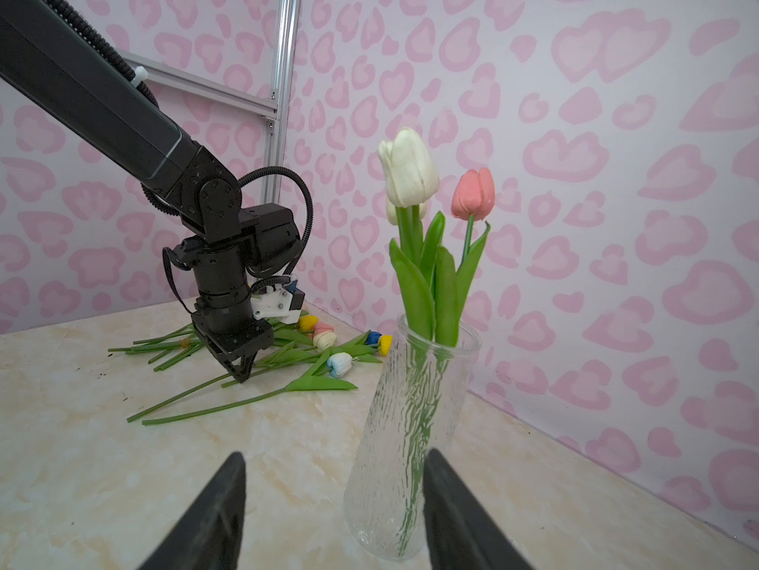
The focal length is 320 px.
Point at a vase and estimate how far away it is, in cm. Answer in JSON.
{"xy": [416, 408], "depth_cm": 24.5}
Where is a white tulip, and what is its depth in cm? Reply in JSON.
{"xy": [409, 169], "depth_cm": 19.6}
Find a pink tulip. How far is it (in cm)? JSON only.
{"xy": [476, 194], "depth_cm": 27.7}
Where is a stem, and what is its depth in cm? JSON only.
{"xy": [185, 416], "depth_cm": 38.8}
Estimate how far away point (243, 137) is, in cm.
74.2
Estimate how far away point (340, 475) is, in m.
0.354
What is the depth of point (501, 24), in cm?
48.5
